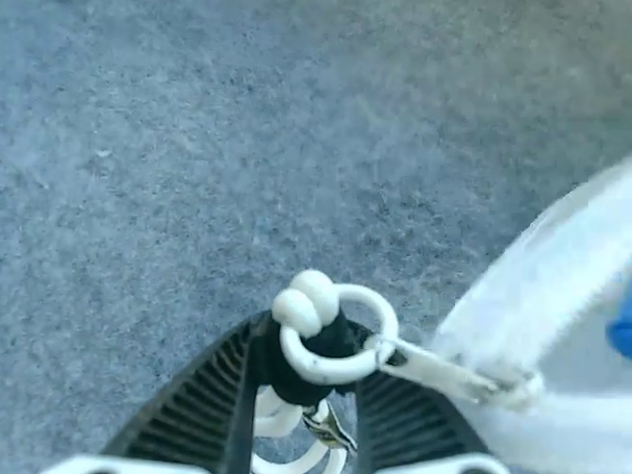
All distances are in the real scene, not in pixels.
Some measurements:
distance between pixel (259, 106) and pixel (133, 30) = 4.2 inches
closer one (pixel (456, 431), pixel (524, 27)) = pixel (456, 431)
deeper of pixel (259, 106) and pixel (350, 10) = pixel (350, 10)
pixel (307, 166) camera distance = 10.2 inches
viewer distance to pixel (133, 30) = 12.2 inches
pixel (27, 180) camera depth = 9.7 inches
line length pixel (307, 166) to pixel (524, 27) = 8.0 inches
